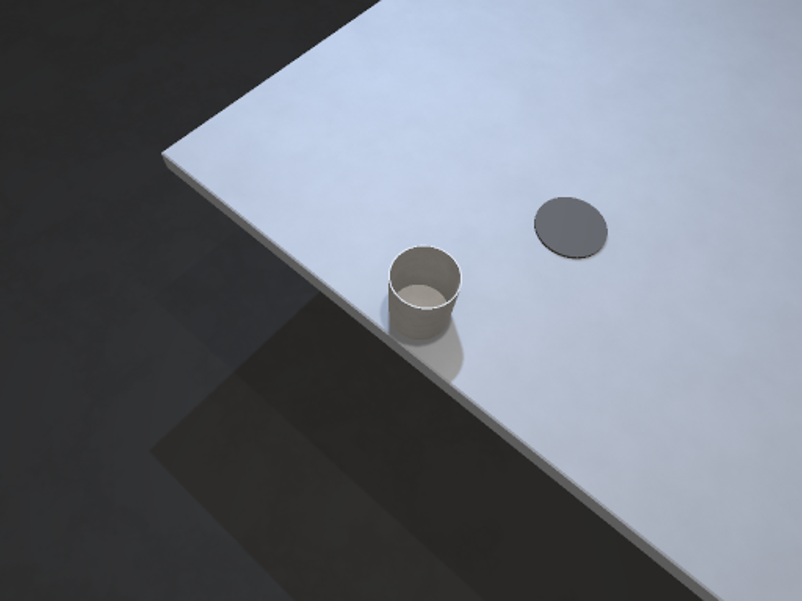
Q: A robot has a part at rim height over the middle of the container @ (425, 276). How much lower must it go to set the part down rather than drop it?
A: 72 millimetres
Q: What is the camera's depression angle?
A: 62 degrees
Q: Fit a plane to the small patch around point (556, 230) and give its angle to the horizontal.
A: 0 degrees
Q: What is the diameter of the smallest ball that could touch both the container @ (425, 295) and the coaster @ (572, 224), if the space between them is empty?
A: 137 millimetres
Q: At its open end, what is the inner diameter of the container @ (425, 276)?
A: 67 millimetres
